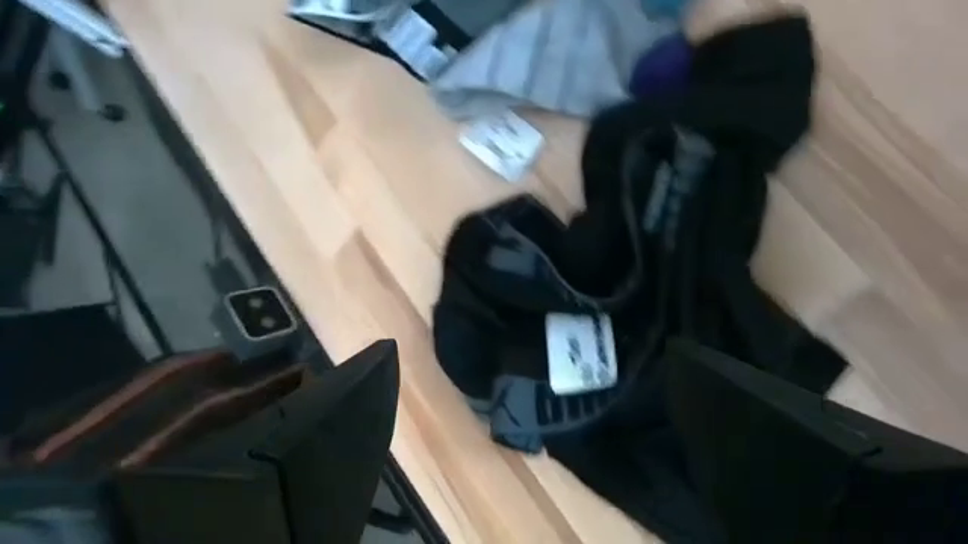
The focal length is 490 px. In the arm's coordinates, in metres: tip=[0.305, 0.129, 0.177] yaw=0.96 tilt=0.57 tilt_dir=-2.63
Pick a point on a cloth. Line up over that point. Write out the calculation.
Cloth: at (643, 262)
Where the gripper would land: (663, 281)
Error right in the picture ≈ -0.010 m
Error up in the picture ≈ 0.008 m
Picture right, in the arm's axes = (cos(yaw), sin(yaw)) = (cos(0.96), sin(0.96)) = (0.574, 0.819)
Picture up, in the arm's axes = (-sin(yaw), cos(yaw)) = (-0.819, 0.574)
Move = error right * picture right + error up * picture up = -0.010 * (0.574, 0.819) + 0.008 * (-0.819, 0.574) = (-0.012, -0.004) m
Target = tip + move = (0.305, 0.129) + (-0.012, -0.004) = (0.293, 0.125) m
Distance to move = sqrt((-0.012)^2 + (-0.004)^2) = 0.013 m
Lined up before moving (within 0.02 m)? 0.013 < 0.02, so yes
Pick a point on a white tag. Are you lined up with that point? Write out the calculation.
White tag: at (583, 364)
Where the gripper would land: (663, 281)
Error right in the picture ≈ -0.039 m
Error up in the picture ≈ -0.047 m
Picture right, in the arm's axes = (cos(yaw), sin(yaw)) = (cos(0.96), sin(0.96)) = (0.574, 0.819)
Picture up, in the arm's axes = (-sin(yaw), cos(yaw)) = (-0.819, 0.574)
Move = error right * picture right + error up * picture up = -0.039 * (0.574, 0.819) + (-0.047) * (-0.819, 0.574) = (0.016, -0.059) m
Target = tip + move = (0.305, 0.129) + (0.016, -0.059) = (0.321, 0.070) m
Distance to move = sqrt(0.016^2 + (-0.059)^2) = 0.061 m
Lined up (within 0.02 m)? 0.061 >= 0.02, so no
